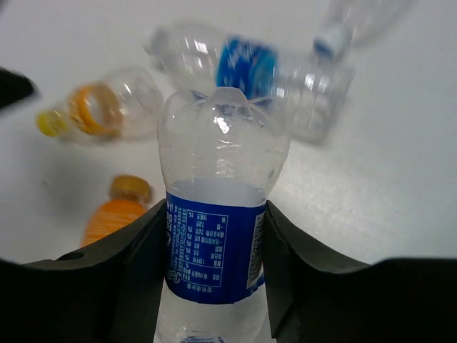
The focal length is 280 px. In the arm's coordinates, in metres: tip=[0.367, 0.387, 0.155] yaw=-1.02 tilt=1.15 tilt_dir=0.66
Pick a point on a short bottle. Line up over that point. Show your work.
Short bottle: pixel (101, 110)
Where the gripper would land: (216, 206)
Offset right in the image ≈ -0.161 m
Offset up in the image ≈ 0.122 m
Image right, in the arm's axes = (cos(yaw), sin(yaw)) = (cos(-1.02), sin(-1.02)) = (0.523, -0.852)
Image up, in the arm's axes = (-sin(yaw), cos(yaw)) = (0.852, 0.523)
Move = offset right × image right + offset up × image up = -0.161 × (0.523, -0.852) + 0.122 × (0.852, 0.523) = (0.020, 0.201) m
New position = tip + move = (0.367, 0.387) + (0.020, 0.201) = (0.387, 0.588) m
Length of the move = √(0.020² + 0.201²) = 0.202 m
Lined up before the move (within 0.02 m)? 0.202 ≥ 0.02, so no
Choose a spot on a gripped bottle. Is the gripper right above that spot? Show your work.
Gripped bottle: pixel (215, 236)
Where the gripper would land: (216, 206)
Offset right in the image ≈ 0.008 m
Offset up in the image ≈ -0.016 m
Image right, in the arm's axes = (cos(yaw), sin(yaw)) = (cos(-1.02), sin(-1.02)) = (0.523, -0.852)
Image up, in the arm's axes = (-sin(yaw), cos(yaw)) = (0.852, 0.523)
Move = offset right × image right + offset up × image up = 0.008 × (0.523, -0.852) + (-0.016) × (0.852, 0.523) = (-0.009, -0.015) m
New position = tip + move = (0.367, 0.387) + (-0.009, -0.015) = (0.358, 0.372) m
Length of the move = √((-0.009)² + (-0.015)²) = 0.017 m
Lined up (within 0.02 m)? 0.017 < 0.02, so yes
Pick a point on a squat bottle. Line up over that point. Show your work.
Squat bottle: pixel (118, 210)
Where the gripper would land: (216, 206)
Offset right in the image ≈ -0.122 m
Offset up in the image ≈ 0.012 m
Image right, in the arm's axes = (cos(yaw), sin(yaw)) = (cos(-1.02), sin(-1.02)) = (0.523, -0.852)
Image up, in the arm's axes = (-sin(yaw), cos(yaw)) = (0.852, 0.523)
Move = offset right × image right + offset up × image up = -0.122 × (0.523, -0.852) + 0.012 × (0.852, 0.523) = (-0.054, 0.110) m
New position = tip + move = (0.367, 0.387) + (-0.054, 0.110) = (0.313, 0.497) m
Length of the move = √((-0.054)² + 0.110²) = 0.123 m
Lined up before the move (within 0.02 m)? 0.123 ≥ 0.02, so no
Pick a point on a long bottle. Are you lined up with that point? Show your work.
Long bottle: pixel (250, 71)
Where the gripper would land: (216, 206)
Offset right in the image ≈ 0.006 m
Offset up in the image ≈ 0.135 m
Image right, in the arm's axes = (cos(yaw), sin(yaw)) = (cos(-1.02), sin(-1.02)) = (0.523, -0.852)
Image up, in the arm's axes = (-sin(yaw), cos(yaw)) = (0.852, 0.523)
Move = offset right × image right + offset up × image up = 0.006 × (0.523, -0.852) + 0.135 × (0.852, 0.523) = (0.118, 0.065) m
New position = tip + move = (0.367, 0.387) + (0.118, 0.065) = (0.485, 0.452) m
Length of the move = √(0.118² + 0.065²) = 0.135 m
Lined up (within 0.02 m)? 0.135 ≥ 0.02, so no
